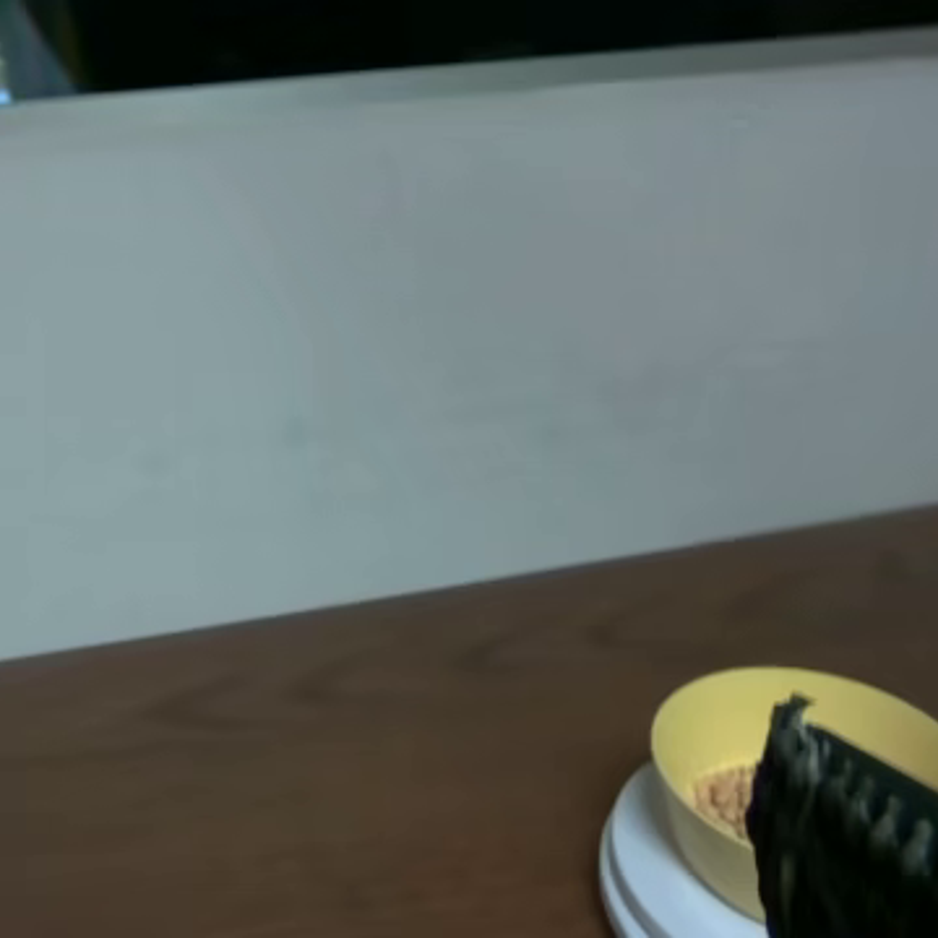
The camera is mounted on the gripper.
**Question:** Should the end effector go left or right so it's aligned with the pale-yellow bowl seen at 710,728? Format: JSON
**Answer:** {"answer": "right"}

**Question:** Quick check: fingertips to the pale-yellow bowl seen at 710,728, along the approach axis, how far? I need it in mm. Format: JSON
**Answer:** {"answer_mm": 220}

